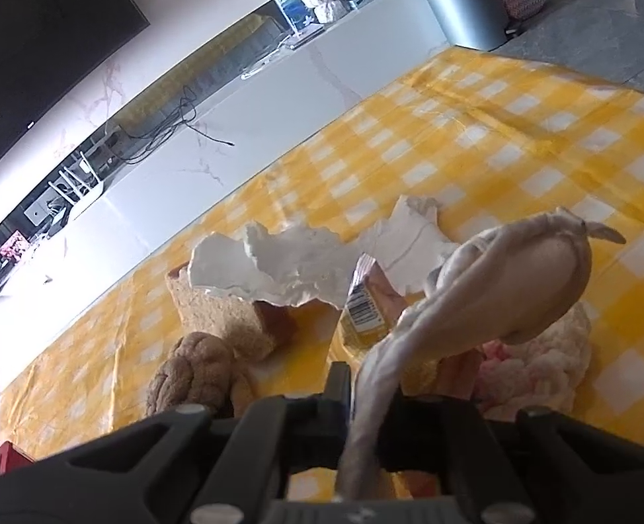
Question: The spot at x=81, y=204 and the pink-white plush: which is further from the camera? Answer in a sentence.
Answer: The spot at x=81, y=204 sits farther back.

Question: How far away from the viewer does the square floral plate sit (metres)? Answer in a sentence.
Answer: I don't see the square floral plate anywhere in the frame.

